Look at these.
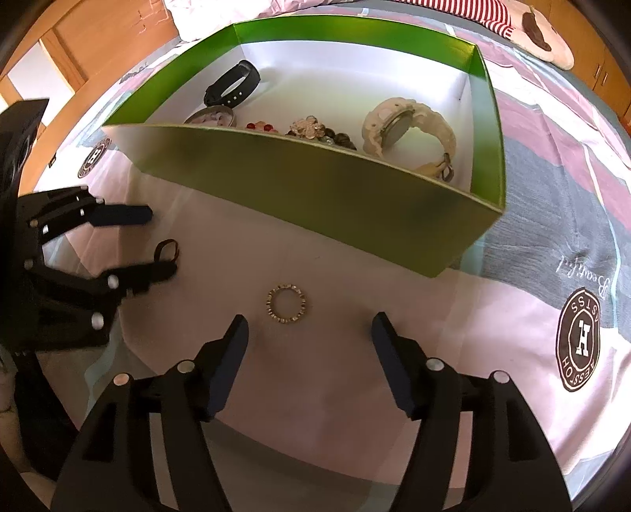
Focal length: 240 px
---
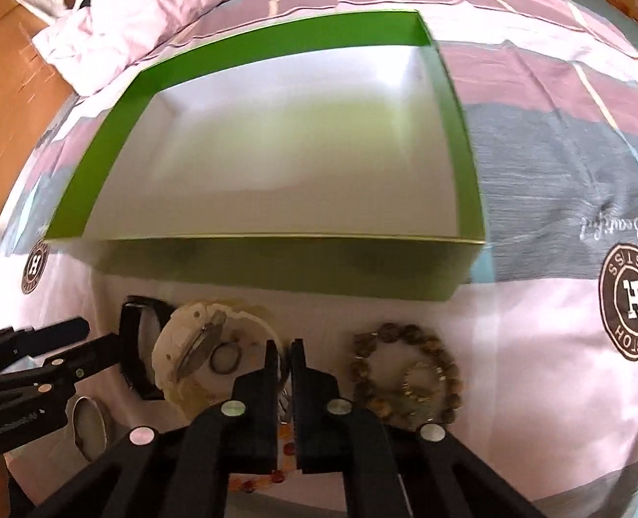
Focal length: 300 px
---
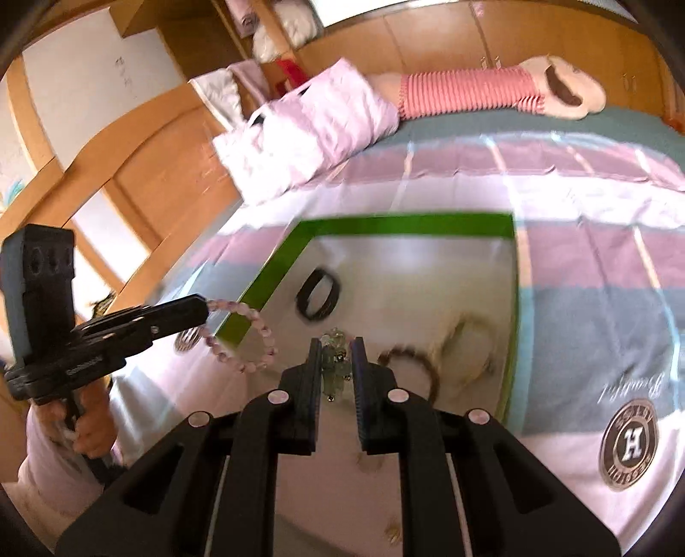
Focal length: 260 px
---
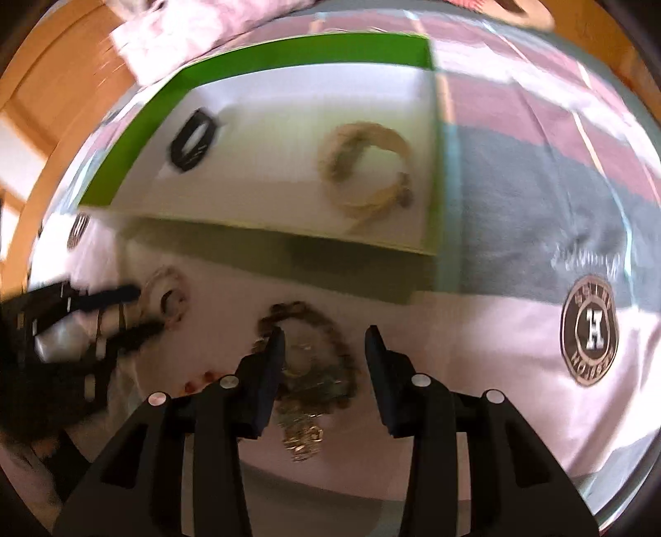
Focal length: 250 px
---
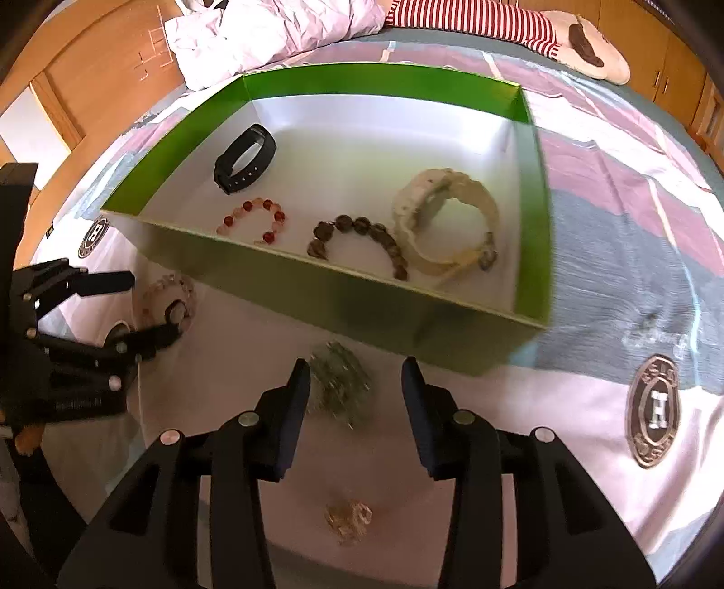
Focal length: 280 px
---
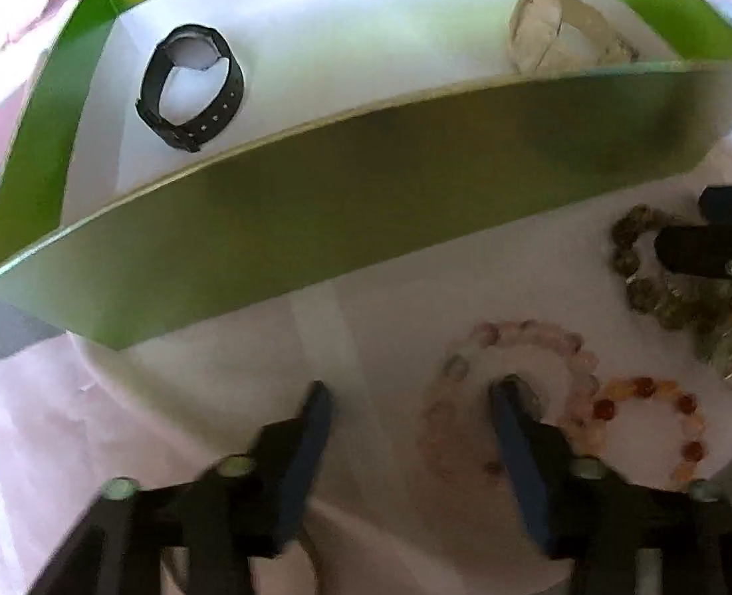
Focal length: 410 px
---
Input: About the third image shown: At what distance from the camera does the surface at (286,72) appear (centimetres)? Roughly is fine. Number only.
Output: 88
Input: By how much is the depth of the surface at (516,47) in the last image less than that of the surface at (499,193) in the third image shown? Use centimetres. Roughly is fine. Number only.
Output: 20
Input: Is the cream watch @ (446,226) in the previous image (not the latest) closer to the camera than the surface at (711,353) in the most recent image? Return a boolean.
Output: false
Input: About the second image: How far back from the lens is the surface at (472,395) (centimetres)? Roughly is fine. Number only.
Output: 13
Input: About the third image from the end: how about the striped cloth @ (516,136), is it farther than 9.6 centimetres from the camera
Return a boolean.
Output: true
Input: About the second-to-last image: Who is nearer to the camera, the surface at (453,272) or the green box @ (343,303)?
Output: green box @ (343,303)
